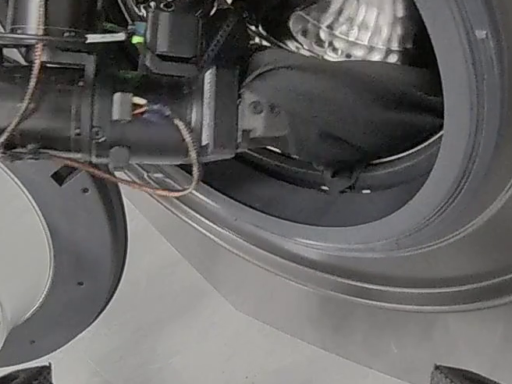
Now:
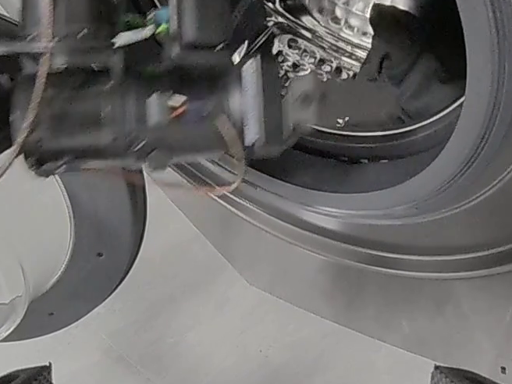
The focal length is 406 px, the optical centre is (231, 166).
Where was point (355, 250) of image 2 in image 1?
[340, 281]
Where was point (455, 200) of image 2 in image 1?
[436, 235]
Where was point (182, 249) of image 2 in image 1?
[166, 273]
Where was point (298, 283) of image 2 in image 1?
[283, 310]
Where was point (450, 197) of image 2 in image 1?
[431, 232]
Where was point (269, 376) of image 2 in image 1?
out of view
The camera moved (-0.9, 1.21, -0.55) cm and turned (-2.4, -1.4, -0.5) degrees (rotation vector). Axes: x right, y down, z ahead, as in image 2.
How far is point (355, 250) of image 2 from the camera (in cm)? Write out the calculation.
Match in image 1: (340, 281)
Lens distortion: small
Without the rotation = (340, 281) rotated by (2.4, 1.4, 0.5) degrees = (349, 265)
Disparity in y = 265 - 250 = 15 px
Pixels from centre = 265 - 166 = 99 px
Depth = (focal length × move down - pixels from centre × move ahead) / disparity = (406 × 1.21 - 99 × (-0.55)) / 15 = (491.26 - (-54.45)) / 15 = 545.71 / 15 = 36.4 cm
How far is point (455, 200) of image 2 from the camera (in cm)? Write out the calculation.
Match in image 1: (436, 235)
Lens distortion: too large to triangulate
Depth by eye ≈ 22.5 cm
